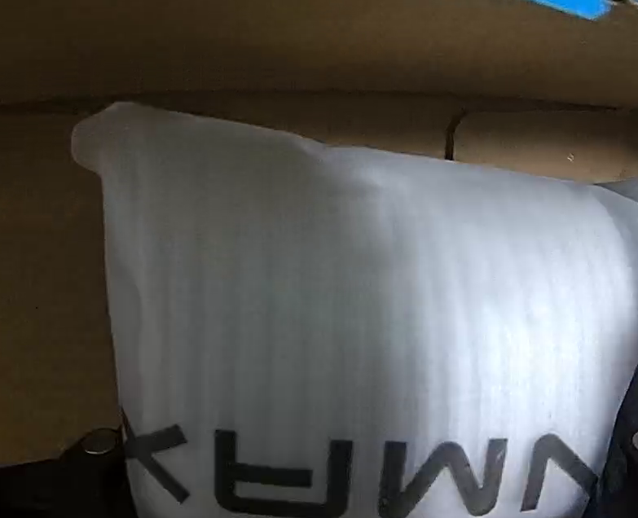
### Estimate the distance between the camera and the surface at <8, 100>. Measure in millimetres. A rough figure will do.
119 millimetres

### Which is at a greater distance from the camera, the surface at <61, 85> or the surface at <266, 364>?
the surface at <61, 85>

### Let me know the depth of the surface at <397, 384>. Measure in millimetres. A rough figure will do.
79 millimetres

### More than 200 millimetres between the camera and the surface at <423, 322>? (yes/no)
no

### the depth at the surface at <207, 510>? Measure in millimetres. A rough figure will do.
76 millimetres

### How far into the scene is the surface at <415, 237>, counting from the camera? Measure in millimetres. A rough figure will do.
86 millimetres

